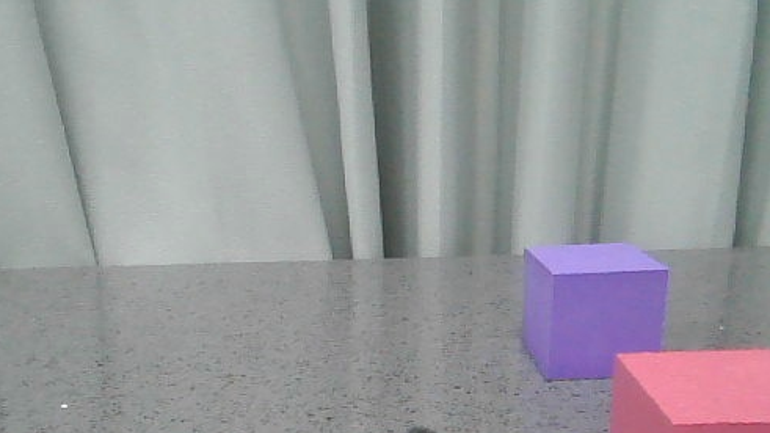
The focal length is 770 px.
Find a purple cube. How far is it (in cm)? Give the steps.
Position in the image: (593, 295)
Endpoints: (524, 311), (664, 311)
Apparent span = 664 − 524 = 140 px
True span ≈ 7.8 cm
Distance = focal length × true span ÷ apparent span = 770 × 7.8 ÷ 140 = 42.9 cm
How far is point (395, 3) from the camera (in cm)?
62.0
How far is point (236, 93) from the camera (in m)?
0.62
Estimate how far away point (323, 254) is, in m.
0.67
